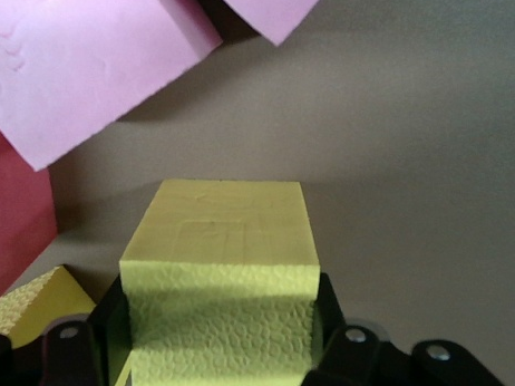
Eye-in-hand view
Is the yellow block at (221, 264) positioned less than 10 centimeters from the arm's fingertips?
yes

